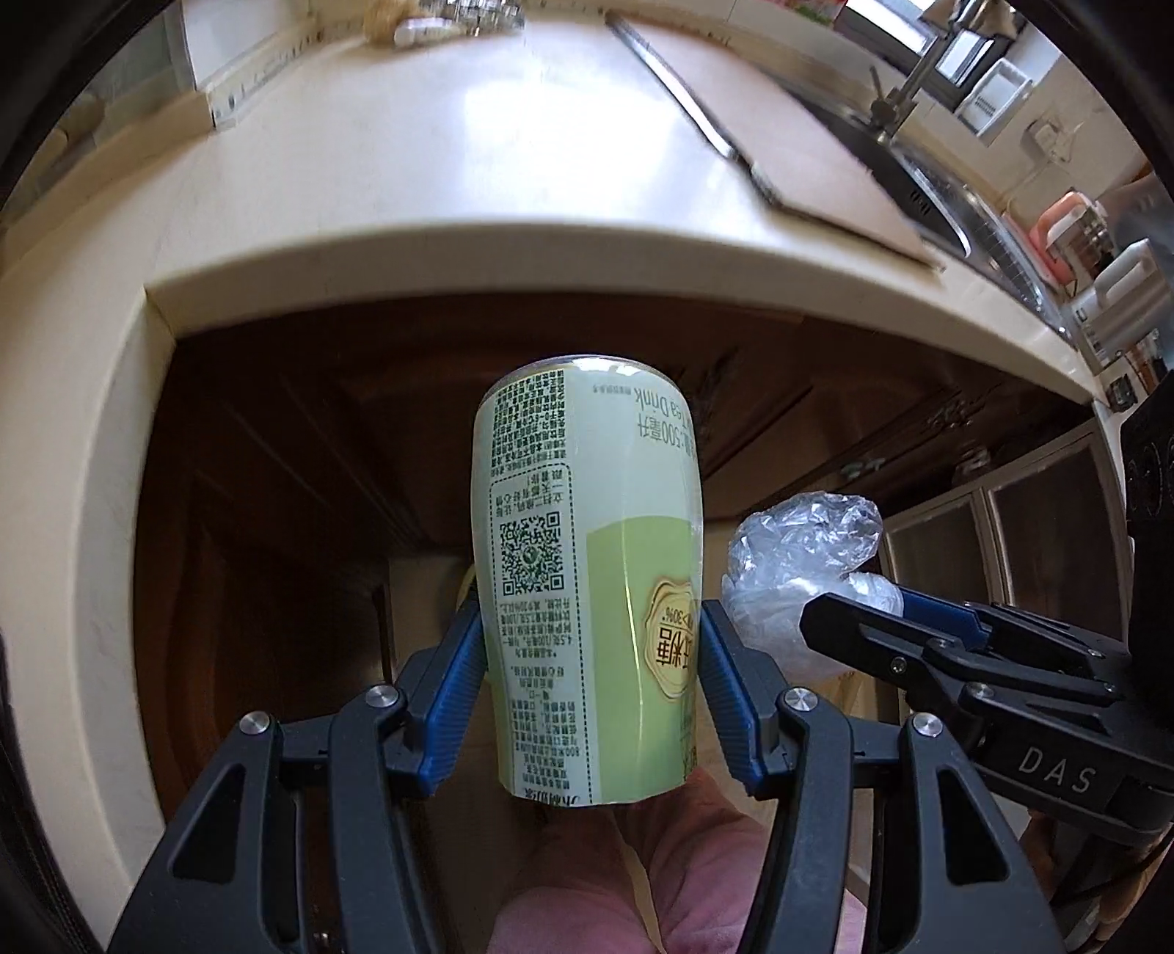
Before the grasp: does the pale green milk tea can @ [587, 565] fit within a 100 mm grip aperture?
yes

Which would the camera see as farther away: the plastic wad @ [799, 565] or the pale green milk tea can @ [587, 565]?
plastic wad

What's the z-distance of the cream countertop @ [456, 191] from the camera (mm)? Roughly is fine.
148

